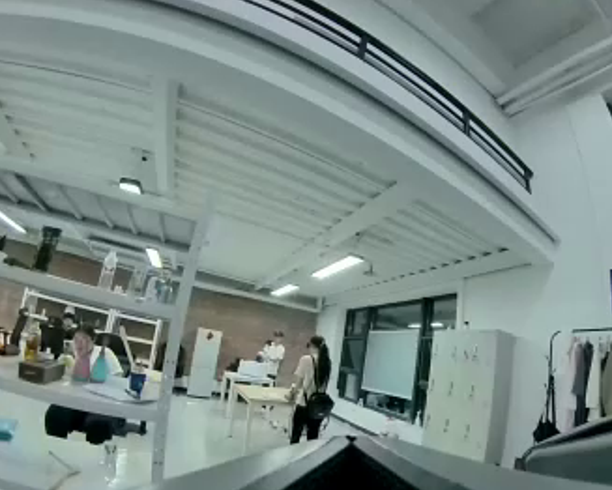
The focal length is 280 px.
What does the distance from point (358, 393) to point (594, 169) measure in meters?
5.37

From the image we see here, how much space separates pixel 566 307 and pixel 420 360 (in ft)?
8.19

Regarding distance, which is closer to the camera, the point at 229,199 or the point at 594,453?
the point at 594,453

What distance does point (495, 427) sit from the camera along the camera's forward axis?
7.079 ft

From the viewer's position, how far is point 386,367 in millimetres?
4736

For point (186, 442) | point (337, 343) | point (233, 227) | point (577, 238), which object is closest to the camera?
point (577, 238)

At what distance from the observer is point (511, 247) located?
7.905 ft

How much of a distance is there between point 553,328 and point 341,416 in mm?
4506

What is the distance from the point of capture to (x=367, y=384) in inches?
197.59

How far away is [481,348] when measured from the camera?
2565mm

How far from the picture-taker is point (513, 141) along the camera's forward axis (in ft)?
11.20

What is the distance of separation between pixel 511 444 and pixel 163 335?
632.5 cm

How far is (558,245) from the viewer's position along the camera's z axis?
248.7 centimetres

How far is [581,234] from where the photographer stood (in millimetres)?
2269

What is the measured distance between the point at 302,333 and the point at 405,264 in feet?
9.91

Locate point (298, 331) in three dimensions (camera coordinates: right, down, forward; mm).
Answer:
(-196, 1908, 6058)

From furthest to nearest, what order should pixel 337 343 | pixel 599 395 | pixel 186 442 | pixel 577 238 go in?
pixel 337 343
pixel 186 442
pixel 577 238
pixel 599 395

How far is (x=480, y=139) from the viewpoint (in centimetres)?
280.6

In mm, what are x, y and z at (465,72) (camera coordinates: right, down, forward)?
(2054, -2485, 3327)

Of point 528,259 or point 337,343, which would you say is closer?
point 528,259

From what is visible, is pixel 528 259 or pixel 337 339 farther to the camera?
pixel 337 339

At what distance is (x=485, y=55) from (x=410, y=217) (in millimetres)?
2869

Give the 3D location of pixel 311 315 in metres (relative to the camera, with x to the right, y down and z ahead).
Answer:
(0.104, 1.553, 6.167)
